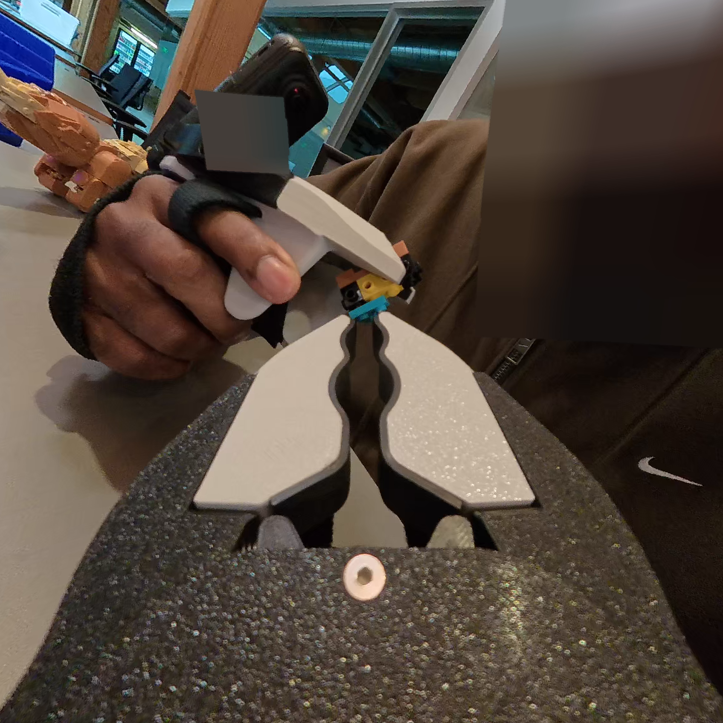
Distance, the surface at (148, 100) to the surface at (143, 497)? 239.3 in
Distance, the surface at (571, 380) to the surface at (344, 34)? 190.9 in
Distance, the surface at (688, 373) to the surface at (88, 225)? 12.0 in
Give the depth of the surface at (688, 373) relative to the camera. 7.2 in
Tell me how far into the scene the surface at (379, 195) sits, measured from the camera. 13.8 in
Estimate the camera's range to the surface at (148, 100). 169.3 in
